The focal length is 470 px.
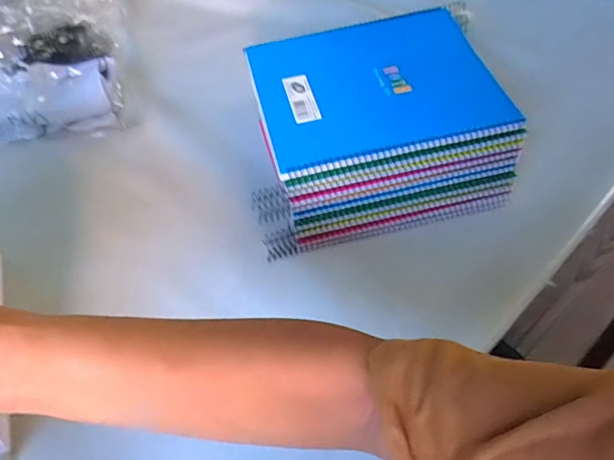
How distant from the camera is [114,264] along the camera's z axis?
52.6cm

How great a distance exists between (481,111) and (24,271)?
1.678 feet

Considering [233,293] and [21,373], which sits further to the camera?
[233,293]

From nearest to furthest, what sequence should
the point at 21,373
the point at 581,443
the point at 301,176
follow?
1. the point at 581,443
2. the point at 21,373
3. the point at 301,176

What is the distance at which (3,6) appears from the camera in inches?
23.87

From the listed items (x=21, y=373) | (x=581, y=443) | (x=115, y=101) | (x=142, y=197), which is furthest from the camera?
(x=115, y=101)

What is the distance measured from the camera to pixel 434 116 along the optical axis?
1.542ft

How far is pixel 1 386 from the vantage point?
0.21 m

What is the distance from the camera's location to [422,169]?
47.5 centimetres

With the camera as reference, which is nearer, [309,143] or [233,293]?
[309,143]

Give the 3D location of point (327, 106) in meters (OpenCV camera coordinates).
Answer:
(0.021, -0.129, 0.486)

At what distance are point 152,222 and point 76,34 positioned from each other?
0.906 ft

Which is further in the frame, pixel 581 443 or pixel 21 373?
pixel 21 373

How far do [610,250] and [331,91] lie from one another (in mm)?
1048

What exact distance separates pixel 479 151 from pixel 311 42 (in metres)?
0.24

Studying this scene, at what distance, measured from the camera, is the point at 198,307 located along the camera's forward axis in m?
0.51

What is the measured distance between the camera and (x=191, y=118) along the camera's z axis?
2.135 ft

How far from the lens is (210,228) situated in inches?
21.34

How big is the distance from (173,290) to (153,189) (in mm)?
133

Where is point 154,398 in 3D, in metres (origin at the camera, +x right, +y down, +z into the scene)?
(-0.080, 0.088, 0.242)

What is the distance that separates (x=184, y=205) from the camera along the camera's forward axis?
21.82 inches

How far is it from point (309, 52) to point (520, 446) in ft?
1.53

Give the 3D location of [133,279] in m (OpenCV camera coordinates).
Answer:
(-0.198, 0.056, 0.521)
